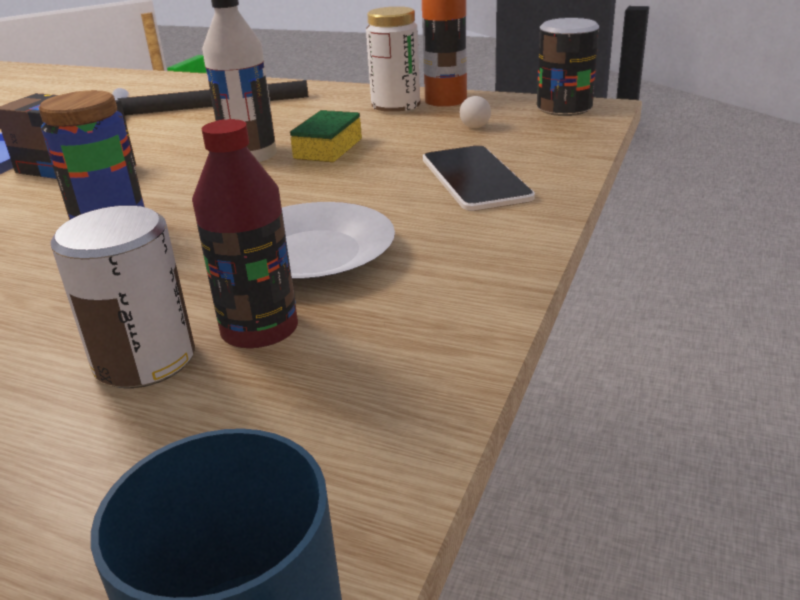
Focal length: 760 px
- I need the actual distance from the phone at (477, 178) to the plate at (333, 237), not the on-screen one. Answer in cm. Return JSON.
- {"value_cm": 18.7}
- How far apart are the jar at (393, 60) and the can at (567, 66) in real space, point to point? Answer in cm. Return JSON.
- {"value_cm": 22.4}
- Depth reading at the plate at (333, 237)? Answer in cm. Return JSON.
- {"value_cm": 71.0}
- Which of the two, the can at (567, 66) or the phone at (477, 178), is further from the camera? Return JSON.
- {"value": "can"}
